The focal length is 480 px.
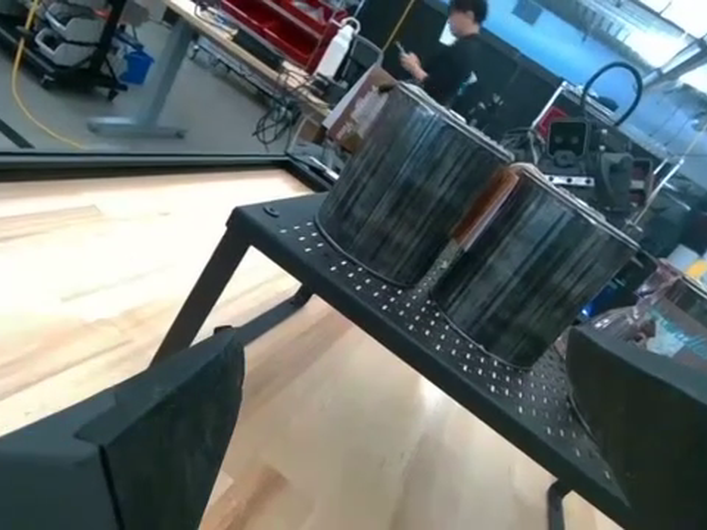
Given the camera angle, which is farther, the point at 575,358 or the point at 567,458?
the point at 567,458

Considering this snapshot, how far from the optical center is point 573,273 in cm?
23.8

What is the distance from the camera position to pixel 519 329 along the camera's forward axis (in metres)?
0.26

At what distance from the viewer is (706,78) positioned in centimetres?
354.2

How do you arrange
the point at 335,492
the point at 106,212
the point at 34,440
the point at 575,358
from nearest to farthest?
the point at 34,440
the point at 575,358
the point at 335,492
the point at 106,212

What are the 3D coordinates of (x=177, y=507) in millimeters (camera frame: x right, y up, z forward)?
(-28, -39, 76)

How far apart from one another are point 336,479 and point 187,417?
0.861 ft

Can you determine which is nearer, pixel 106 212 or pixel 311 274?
pixel 311 274

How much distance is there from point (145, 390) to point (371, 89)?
24.7cm

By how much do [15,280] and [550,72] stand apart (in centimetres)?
415.4

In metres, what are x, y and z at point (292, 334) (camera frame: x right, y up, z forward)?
(-0.054, -0.062, 0.423)

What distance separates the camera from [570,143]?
0.56 meters

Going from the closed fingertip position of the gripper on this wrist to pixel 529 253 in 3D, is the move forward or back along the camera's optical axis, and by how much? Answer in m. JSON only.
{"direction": "forward", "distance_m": 0.133}

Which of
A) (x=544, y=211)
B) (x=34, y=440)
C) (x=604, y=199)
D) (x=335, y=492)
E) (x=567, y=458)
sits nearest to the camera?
(x=34, y=440)

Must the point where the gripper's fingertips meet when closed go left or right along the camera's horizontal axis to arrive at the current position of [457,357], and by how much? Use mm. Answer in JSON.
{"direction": "right", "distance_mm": 39}

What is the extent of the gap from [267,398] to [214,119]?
3.87 metres

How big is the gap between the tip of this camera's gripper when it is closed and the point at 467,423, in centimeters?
38.5

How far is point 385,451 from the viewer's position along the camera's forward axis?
14.23 inches

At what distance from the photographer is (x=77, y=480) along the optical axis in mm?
54

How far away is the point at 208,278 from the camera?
0.839 feet

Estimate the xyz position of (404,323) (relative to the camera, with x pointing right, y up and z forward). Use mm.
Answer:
(25, -29, 237)

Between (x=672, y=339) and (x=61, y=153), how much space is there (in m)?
0.48

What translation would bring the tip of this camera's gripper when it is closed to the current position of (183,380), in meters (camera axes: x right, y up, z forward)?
(-0.041, 0.002, -0.032)

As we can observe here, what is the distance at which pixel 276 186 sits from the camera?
71.7 centimetres

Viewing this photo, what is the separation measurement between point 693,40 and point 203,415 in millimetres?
4656

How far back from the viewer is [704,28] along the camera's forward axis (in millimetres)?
3470
